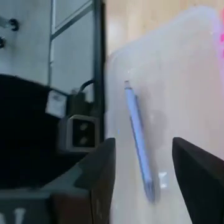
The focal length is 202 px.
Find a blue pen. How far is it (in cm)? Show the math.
Location: (139, 143)
Opposite edges: (128, 80), (152, 202)
Span in the image = √((152 - 128)² + (202 - 80)²) = 124 px
Real span ≈ 14.9 cm
Distance = focal length · real span / span in the image = 202 · 14.9 / 124 = 24.3 cm
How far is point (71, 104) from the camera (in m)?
0.279
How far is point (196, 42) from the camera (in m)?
0.211
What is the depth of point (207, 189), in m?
0.072
